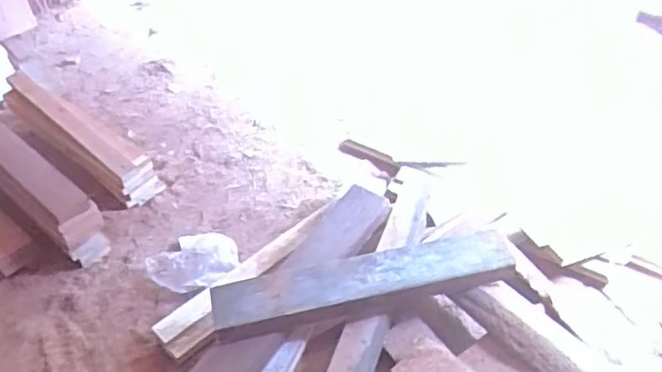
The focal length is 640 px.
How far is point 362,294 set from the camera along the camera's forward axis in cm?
127.8

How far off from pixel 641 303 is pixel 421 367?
0.53 m

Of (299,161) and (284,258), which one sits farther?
(299,161)

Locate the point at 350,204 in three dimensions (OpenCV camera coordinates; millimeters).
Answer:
(44, 42, 1423)

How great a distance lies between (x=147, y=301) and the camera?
1.47 m

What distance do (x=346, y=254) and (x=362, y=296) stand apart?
122mm

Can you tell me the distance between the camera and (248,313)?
1274 millimetres

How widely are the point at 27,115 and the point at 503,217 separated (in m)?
1.30

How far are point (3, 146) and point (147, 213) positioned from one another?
383 mm

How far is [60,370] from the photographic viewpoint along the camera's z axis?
1.36 meters

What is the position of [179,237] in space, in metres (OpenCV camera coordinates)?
(-0.381, 0.128, 1.598)

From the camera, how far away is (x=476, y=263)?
4.167 ft

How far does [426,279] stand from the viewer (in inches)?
49.61

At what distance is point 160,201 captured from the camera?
167.4cm

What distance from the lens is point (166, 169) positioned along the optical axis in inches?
68.46

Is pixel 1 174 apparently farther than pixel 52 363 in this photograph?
Yes

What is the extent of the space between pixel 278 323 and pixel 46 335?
53.4cm

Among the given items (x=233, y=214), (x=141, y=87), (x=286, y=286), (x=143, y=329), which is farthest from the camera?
(x=141, y=87)

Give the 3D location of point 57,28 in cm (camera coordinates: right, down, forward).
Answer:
(-88.6, -50.9, 205.9)

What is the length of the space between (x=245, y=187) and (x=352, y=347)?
22.85 inches

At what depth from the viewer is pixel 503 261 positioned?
4.170 ft

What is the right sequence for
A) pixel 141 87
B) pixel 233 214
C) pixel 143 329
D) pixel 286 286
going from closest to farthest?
pixel 286 286, pixel 143 329, pixel 233 214, pixel 141 87

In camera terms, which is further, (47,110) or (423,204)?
(47,110)
